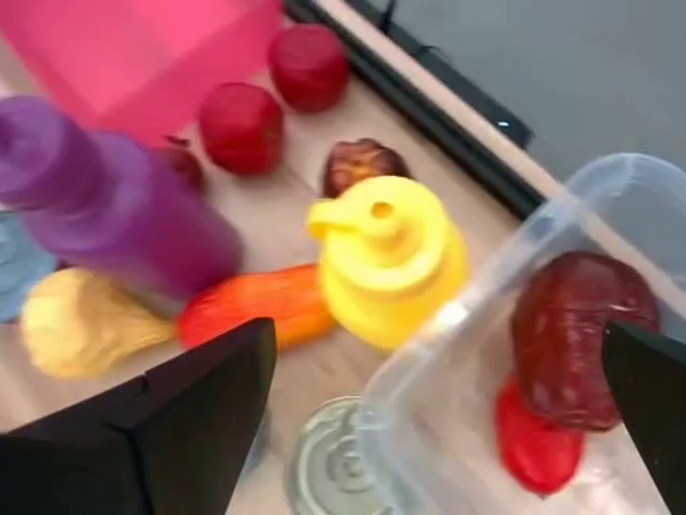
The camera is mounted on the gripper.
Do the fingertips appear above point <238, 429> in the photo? yes
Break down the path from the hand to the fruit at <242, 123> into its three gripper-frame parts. 5 inches to the left; 1 inch up; 9 inches forward
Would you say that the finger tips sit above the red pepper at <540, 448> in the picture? yes
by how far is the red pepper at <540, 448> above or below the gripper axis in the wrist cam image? 6 inches down
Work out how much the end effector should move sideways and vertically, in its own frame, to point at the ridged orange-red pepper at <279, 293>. 3 inches to the left / 3 inches down
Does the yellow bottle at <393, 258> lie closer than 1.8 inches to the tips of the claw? no
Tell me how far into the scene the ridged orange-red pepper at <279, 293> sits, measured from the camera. approximately 12 inches
